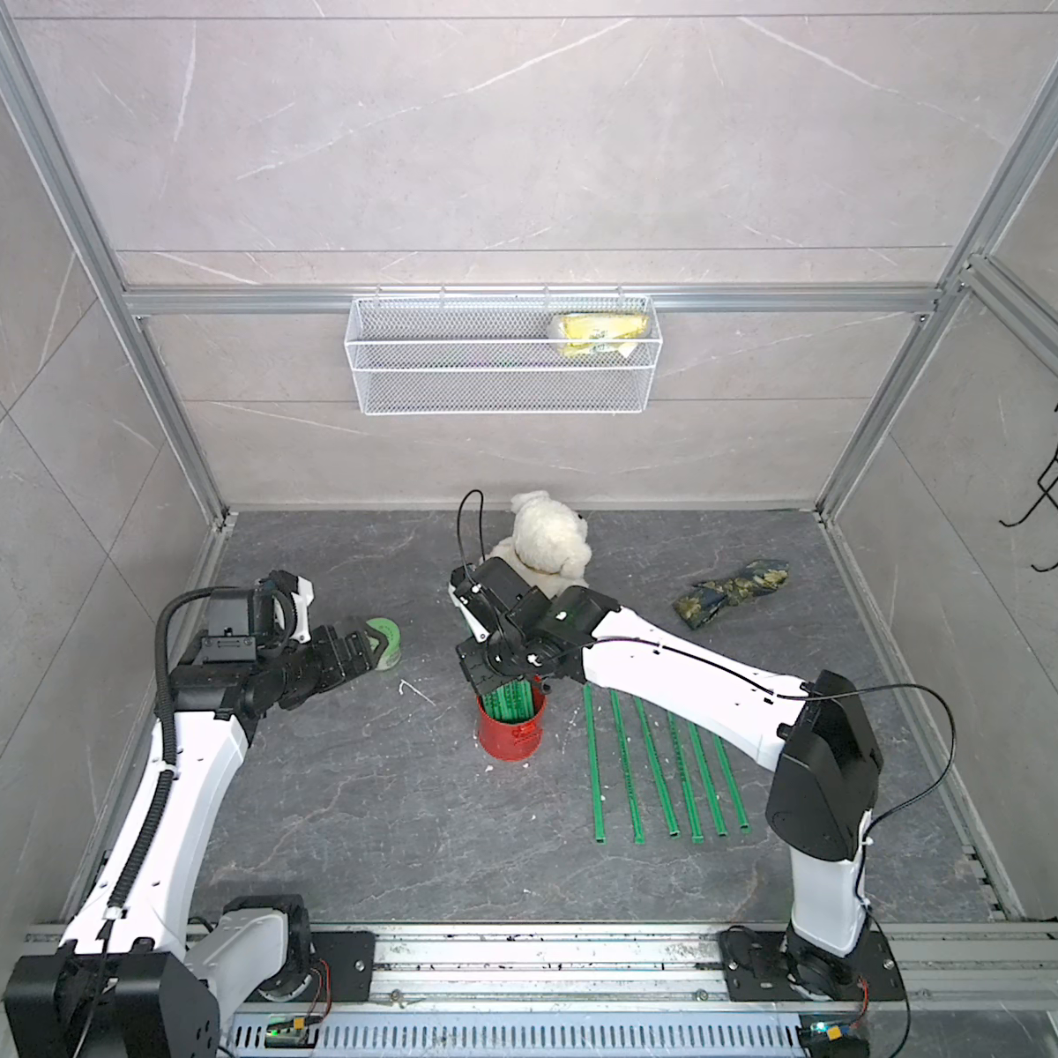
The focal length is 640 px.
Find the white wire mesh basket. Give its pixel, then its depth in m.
(592, 353), 0.908 m
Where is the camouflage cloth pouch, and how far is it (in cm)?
(696, 608), 106.7 cm
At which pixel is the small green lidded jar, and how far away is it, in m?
(386, 627), 1.002 m
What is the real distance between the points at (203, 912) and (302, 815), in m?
0.42
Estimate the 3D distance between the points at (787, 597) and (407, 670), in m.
0.66
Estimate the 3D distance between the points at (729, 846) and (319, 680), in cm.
57.4
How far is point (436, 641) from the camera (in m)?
1.04
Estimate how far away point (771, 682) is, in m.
0.51
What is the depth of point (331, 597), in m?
1.11
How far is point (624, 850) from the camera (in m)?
0.84
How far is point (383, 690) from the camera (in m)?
0.99
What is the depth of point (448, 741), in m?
0.93
